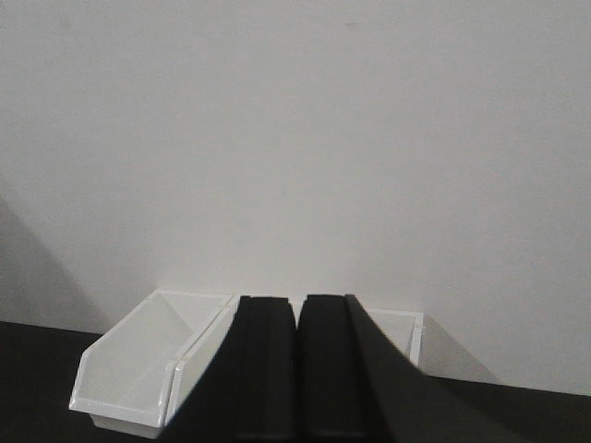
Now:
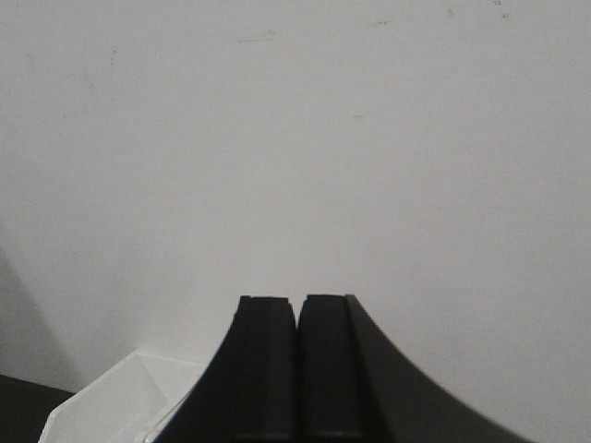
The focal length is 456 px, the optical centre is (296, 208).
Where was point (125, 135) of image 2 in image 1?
[111, 73]
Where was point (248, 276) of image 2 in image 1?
[257, 207]
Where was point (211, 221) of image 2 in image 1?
[213, 154]
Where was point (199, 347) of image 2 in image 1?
[217, 280]
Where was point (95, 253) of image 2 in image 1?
[102, 199]
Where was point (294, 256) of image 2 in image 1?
[300, 182]
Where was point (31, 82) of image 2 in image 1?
[7, 27]
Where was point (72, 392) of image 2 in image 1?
[100, 333]
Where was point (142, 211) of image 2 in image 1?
[142, 152]
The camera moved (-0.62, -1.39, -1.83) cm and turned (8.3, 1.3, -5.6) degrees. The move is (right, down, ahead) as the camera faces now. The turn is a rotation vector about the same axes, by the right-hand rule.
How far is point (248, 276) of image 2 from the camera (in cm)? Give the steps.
Same point in image 1: (257, 207)
Lens distortion: small
Corrected for the turn = (257, 207) rotated by (-8.3, -1.3, 5.6) degrees = (243, 269)
Disparity in y = 269 - 276 = -7 px, too small to triangulate
Estimated depth ≈ 75.6 cm
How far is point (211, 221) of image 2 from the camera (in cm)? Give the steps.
Same point in image 1: (213, 154)
Lens distortion: small
Corrected for the turn = (213, 154) rotated by (-8.3, -1.3, 5.6) degrees = (205, 212)
Disparity in y = 212 - 221 = -9 px, too small to triangulate
Estimated depth ≈ 76.0 cm
